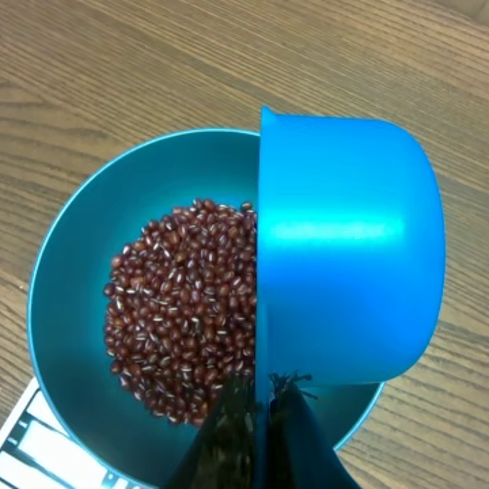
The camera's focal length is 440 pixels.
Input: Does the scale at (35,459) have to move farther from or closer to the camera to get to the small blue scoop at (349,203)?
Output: closer
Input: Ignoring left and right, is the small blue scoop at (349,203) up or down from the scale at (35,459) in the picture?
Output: up
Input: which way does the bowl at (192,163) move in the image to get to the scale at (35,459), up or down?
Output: down
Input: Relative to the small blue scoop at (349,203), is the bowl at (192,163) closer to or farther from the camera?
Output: farther
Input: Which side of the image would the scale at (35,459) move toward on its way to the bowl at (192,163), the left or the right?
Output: right
